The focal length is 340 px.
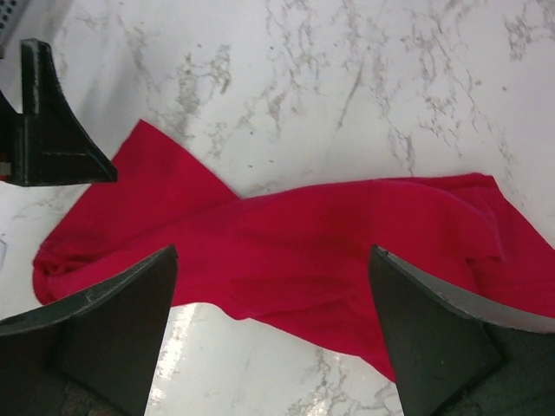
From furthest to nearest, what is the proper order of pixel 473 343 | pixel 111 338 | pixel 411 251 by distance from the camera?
1. pixel 411 251
2. pixel 111 338
3. pixel 473 343

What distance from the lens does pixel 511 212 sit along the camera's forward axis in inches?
12.61

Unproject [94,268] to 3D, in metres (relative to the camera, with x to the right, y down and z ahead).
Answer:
(-0.181, 0.059, 0.336)

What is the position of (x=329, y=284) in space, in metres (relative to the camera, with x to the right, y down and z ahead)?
(0.050, 0.071, 0.318)

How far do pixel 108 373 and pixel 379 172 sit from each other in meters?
0.313

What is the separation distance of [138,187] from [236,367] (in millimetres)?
214

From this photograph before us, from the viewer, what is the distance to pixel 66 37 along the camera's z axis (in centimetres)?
40.8

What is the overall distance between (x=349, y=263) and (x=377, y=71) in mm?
211

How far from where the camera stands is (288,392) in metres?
0.326

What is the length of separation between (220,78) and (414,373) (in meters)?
0.359

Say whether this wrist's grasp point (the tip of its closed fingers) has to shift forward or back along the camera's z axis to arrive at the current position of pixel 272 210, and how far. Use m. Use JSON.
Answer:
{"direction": "forward", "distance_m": 0.167}

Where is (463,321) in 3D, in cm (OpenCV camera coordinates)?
(4.1, 2.5, 7.4)

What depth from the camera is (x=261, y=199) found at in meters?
0.317

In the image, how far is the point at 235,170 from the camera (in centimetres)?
36.4

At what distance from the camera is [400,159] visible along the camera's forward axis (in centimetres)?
35.1

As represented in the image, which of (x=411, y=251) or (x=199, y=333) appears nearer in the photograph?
(x=411, y=251)

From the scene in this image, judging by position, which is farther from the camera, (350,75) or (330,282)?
(350,75)

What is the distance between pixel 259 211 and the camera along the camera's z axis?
314mm

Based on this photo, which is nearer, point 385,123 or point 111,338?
point 111,338

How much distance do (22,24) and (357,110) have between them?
42.3 centimetres

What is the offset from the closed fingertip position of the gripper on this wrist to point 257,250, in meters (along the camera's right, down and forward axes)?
(-0.015, 0.018, 0.171)

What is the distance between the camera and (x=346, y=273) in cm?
31.9

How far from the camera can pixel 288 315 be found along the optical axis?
32.3cm

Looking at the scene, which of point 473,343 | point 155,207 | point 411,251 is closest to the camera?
point 473,343

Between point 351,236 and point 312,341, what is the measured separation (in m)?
0.105

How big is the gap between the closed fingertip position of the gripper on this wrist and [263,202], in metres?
0.169

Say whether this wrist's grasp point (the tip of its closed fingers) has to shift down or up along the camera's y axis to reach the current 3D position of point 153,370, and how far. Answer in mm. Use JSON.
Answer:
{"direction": "down", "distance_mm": 38}
